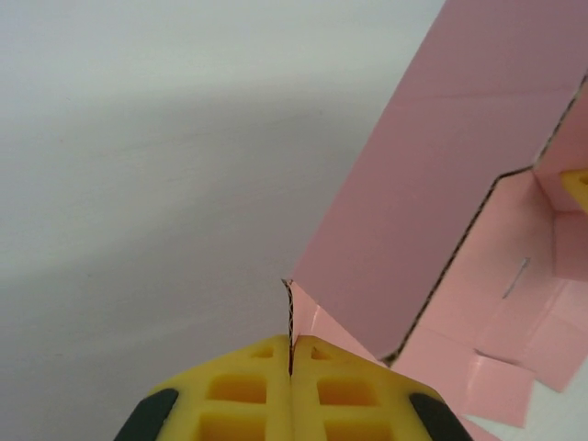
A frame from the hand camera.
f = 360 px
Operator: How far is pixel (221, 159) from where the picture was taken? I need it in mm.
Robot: About 258 mm.
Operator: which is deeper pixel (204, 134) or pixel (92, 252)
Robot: Pixel (204, 134) is farther.
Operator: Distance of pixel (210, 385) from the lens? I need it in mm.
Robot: It's 68 mm away.
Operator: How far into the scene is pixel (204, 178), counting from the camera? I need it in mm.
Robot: It's 247 mm away.
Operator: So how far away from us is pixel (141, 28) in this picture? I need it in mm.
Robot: I'd estimate 300 mm.
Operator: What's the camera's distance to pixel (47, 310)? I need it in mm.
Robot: Somewhere near 184 mm.
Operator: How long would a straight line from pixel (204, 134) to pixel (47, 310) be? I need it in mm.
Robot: Best guess: 149 mm.
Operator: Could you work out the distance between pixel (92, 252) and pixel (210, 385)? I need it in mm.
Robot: About 168 mm, straight-line.
